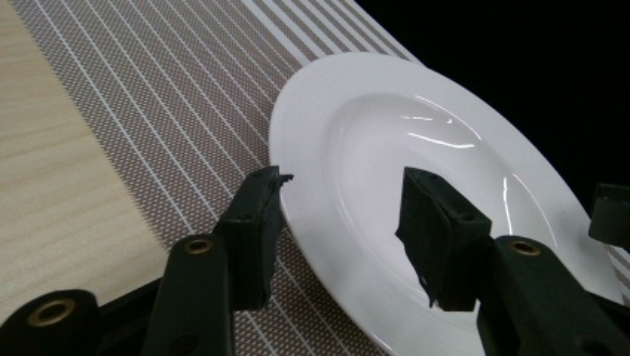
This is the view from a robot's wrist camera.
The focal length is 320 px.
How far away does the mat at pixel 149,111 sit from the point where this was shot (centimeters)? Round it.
Around 17 cm.
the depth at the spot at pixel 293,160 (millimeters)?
Around 148 mm.
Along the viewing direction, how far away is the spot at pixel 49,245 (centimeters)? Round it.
Around 12 cm.
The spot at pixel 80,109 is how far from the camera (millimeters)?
Around 159 mm.
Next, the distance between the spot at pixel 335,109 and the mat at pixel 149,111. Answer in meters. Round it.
Around 0.10 m.
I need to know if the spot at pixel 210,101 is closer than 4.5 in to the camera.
No.
